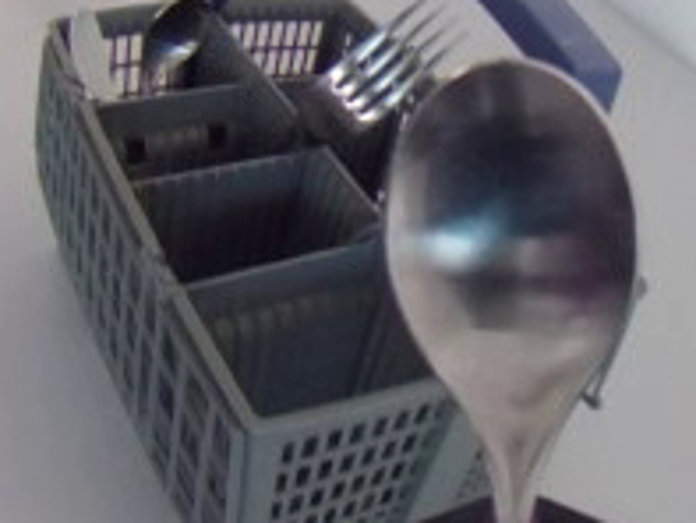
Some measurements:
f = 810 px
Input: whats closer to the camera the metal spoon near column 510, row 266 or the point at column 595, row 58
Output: Looks like the metal spoon near column 510, row 266.
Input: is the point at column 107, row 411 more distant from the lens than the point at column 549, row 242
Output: yes
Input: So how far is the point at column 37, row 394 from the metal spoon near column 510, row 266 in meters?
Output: My estimate is 0.289m.
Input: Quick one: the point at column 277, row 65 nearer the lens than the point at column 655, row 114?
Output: yes
